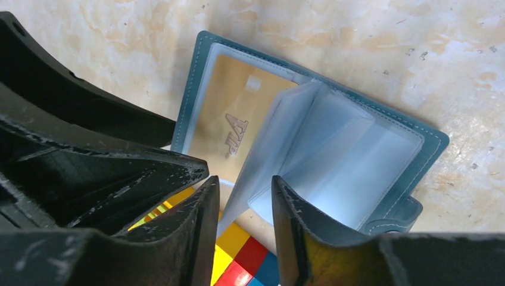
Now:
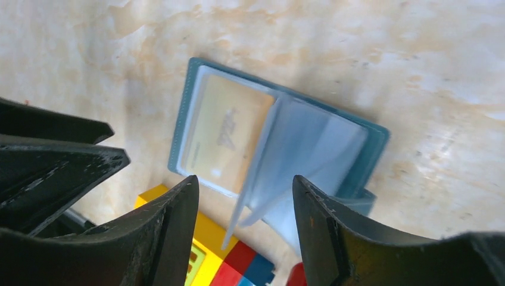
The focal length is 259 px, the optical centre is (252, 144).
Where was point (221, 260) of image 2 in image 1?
[229, 256]
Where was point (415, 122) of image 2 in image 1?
[478, 129]
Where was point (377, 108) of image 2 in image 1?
[432, 108]
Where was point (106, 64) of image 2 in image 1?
[113, 31]
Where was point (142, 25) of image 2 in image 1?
out of view
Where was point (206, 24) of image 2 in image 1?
out of view
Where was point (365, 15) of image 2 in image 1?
out of view
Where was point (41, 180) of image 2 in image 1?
moved
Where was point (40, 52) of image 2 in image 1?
[39, 12]
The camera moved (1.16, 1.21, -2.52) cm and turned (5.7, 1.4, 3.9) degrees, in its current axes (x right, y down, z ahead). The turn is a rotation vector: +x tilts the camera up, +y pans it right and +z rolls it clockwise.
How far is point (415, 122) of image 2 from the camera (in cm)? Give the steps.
Same point in image 1: (478, 129)
Lens distortion: small
Corrected for the turn = (478, 129) rotated by (-5.7, -1.4, -3.9) degrees = (466, 140)
Shift in x = 466 − 415 = 51 px
Pixels from centre = 466 − 252 = 214 px
Depth = (focal length × move right − pixels from centre × move ahead) ÷ shift = (259 × 1.16 − 214 × (-2.52)) ÷ 51 = (300.44 − (-539.28)) ÷ 51 = 839.72 ÷ 51 = 16.5 cm
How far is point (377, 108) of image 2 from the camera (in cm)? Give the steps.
Same point in image 1: (432, 108)
Lens distortion: small
Corrected for the turn = (432, 108) rotated by (-5.7, -1.4, -3.9) degrees = (419, 123)
Shift in x = 419 − 377 = 42 px
Pixels from centre = 419 − 252 = 167 px
Depth = (focal length × move right − pixels from centre × move ahead) ÷ shift = (259 × 1.16 − 167 × (-2.52)) ÷ 42 = (300.44 − (-420.84)) ÷ 42 = 721.28 ÷ 42 = 17.2 cm
